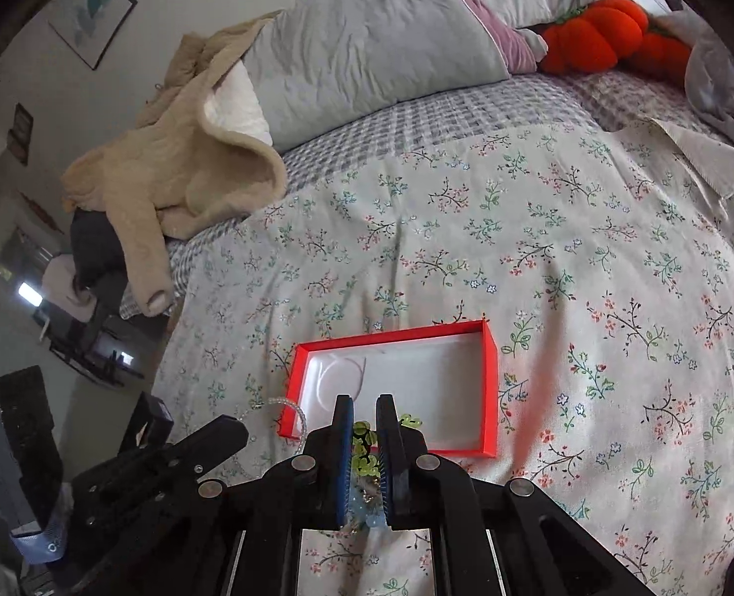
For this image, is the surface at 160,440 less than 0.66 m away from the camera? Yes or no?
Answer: Yes.
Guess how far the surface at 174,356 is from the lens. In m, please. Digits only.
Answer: 0.527
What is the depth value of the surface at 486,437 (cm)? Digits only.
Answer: 16.8
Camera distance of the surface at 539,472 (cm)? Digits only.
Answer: 17.2
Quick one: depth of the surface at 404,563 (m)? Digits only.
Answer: 0.171
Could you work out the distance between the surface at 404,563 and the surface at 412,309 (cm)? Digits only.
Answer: 24.0
